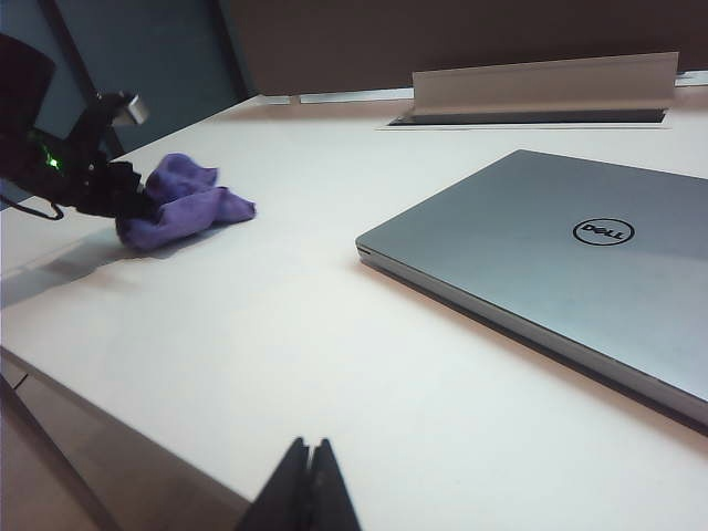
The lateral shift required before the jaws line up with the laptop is 154 millimeters right.
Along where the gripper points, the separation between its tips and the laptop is 242 millimeters.
